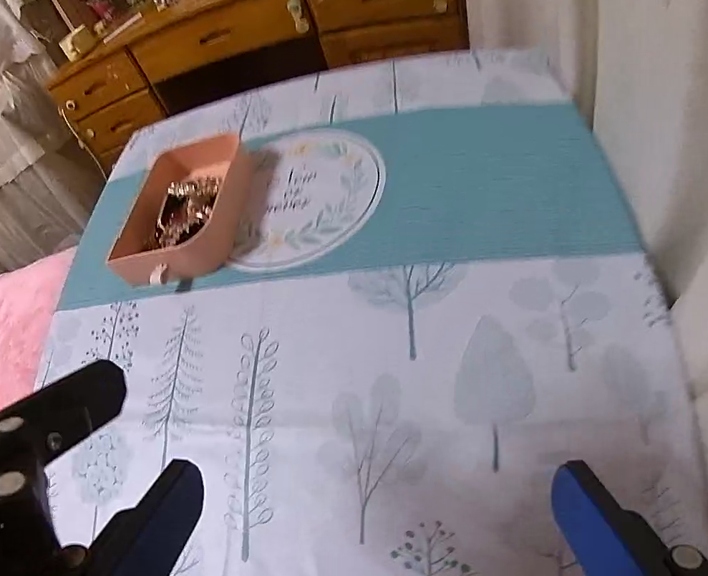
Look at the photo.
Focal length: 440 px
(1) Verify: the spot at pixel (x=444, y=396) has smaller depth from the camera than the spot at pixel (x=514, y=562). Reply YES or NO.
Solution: NO
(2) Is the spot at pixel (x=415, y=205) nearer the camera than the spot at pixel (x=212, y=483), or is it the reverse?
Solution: the spot at pixel (x=212, y=483)
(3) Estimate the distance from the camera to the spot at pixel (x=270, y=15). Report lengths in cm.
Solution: 89.9 cm
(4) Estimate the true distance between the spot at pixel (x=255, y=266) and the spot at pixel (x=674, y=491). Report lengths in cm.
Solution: 40.7 cm
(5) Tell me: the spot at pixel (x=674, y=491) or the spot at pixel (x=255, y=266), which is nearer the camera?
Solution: the spot at pixel (x=674, y=491)
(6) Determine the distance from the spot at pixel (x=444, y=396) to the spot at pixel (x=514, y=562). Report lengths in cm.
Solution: 13.0 cm
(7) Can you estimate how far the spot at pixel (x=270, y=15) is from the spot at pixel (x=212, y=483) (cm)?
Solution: 100.7 cm
